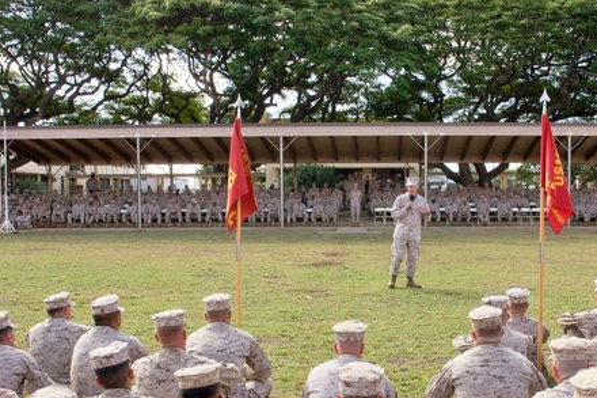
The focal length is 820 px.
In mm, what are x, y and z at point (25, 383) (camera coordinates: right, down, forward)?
(-2004, 1375, 6228)

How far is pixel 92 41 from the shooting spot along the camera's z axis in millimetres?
32053

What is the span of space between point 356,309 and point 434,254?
25.9 ft

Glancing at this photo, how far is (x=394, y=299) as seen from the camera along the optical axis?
461 inches

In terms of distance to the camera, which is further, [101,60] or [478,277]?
[101,60]

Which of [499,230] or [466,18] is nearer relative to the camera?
[499,230]

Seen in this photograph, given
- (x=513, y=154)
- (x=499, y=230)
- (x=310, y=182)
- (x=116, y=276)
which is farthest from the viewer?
(x=310, y=182)

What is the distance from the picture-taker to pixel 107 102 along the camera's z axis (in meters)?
37.2

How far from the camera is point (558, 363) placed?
4.65m

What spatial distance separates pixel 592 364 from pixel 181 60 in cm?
3009

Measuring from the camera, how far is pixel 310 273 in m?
14.9

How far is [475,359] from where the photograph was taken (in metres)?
5.27

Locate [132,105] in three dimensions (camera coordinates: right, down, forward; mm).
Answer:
(-7229, -4054, 37966)

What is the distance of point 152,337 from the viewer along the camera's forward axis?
9218 mm

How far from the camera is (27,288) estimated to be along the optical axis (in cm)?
1340

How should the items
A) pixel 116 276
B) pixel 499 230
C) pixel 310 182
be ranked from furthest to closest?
pixel 310 182 > pixel 499 230 > pixel 116 276

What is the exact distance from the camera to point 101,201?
104 feet

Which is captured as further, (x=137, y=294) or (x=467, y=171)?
(x=467, y=171)

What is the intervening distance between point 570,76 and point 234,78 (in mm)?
13839

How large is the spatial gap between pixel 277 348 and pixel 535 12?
27244mm

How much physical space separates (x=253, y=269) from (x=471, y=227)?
46.6ft

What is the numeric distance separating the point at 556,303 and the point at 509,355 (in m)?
6.23

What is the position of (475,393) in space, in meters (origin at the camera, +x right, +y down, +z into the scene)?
(1.16, 1.27, 5.19)
